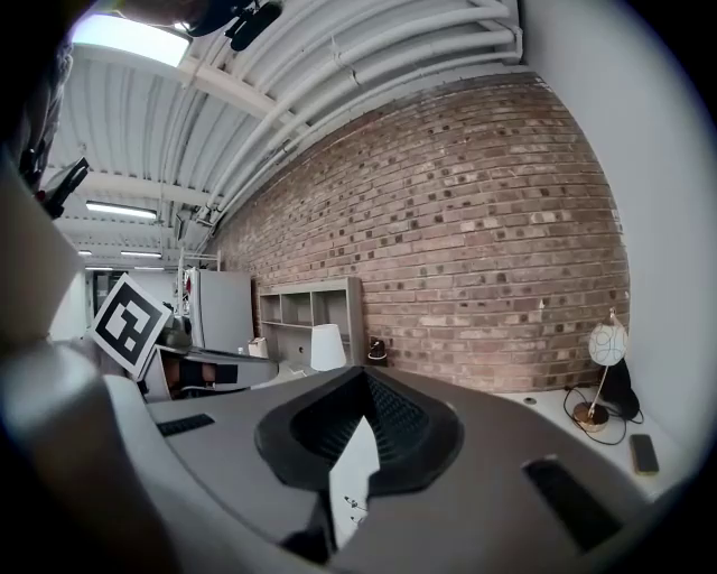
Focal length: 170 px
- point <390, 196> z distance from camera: 32 in
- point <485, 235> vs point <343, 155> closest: point <485, 235>
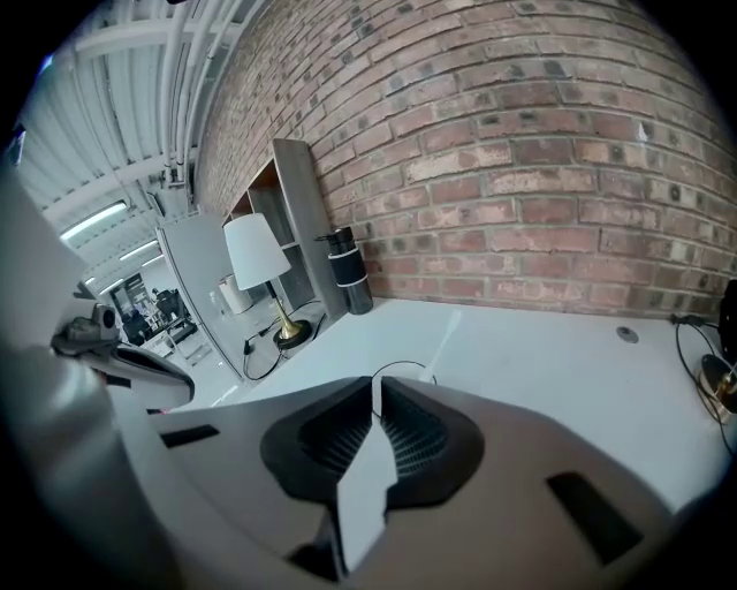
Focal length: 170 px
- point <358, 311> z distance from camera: 20 in
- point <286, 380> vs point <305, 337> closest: point <286, 380>
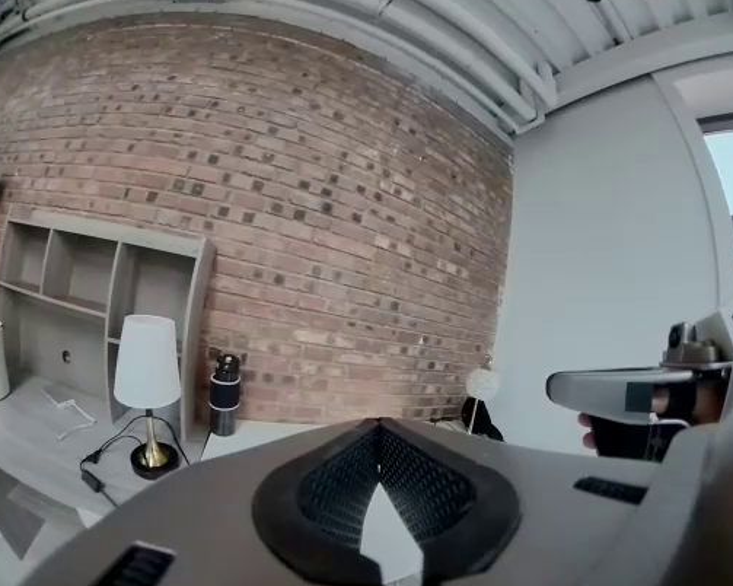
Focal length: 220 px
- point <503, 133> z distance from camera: 46 in
